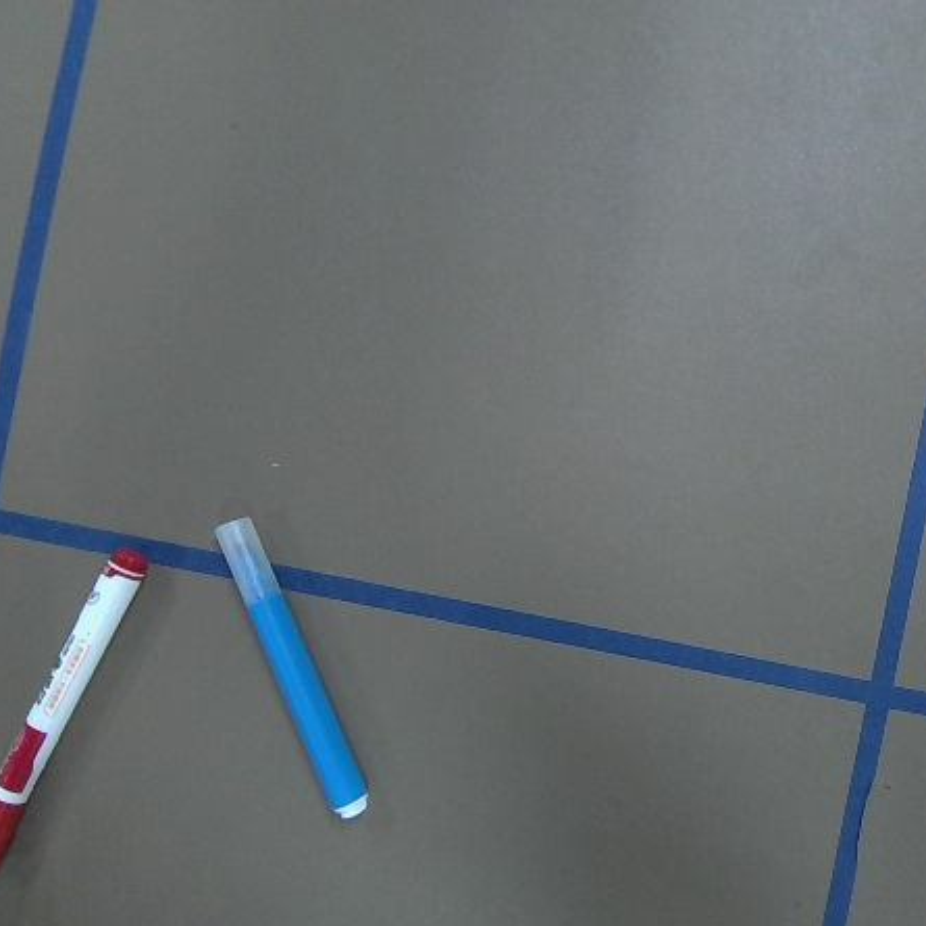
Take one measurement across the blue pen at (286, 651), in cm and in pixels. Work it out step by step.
Physical size ≈ 13.3 cm
Edges: (231, 523), (357, 815)
Size in the image = √((357 − 231)² + (815 − 523)²) = 318 px
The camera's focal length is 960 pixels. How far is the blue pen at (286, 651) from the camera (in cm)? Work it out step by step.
Depth = focal length × physical size / size in the image = 960 × 13.3 / 318 = 40.2 cm
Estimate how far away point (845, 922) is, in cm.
41.6
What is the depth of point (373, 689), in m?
0.413
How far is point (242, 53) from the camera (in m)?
0.419
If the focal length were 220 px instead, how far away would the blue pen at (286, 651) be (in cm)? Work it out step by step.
Depth = focal length × physical size / size in the image = 220 × 13.3 / 318 = 9.2 cm
